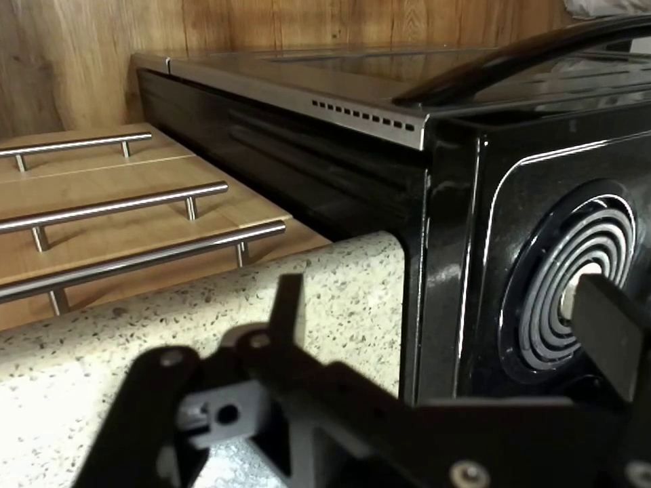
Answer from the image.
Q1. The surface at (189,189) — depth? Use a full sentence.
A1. Along the camera's viewing axis, the surface at (189,189) is 19.7 inches out.

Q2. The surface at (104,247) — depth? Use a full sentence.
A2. Along the camera's viewing axis, the surface at (104,247) is 17.9 inches out.

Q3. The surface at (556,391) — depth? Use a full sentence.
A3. Along the camera's viewing axis, the surface at (556,391) is 16.8 inches out.

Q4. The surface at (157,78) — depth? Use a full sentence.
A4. Along the camera's viewing axis, the surface at (157,78) is 33.2 inches out.

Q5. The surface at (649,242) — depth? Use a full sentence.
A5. Along the camera's viewing axis, the surface at (649,242) is 17.4 inches out.

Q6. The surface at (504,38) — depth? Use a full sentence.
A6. Along the camera's viewing axis, the surface at (504,38) is 57.5 inches out.

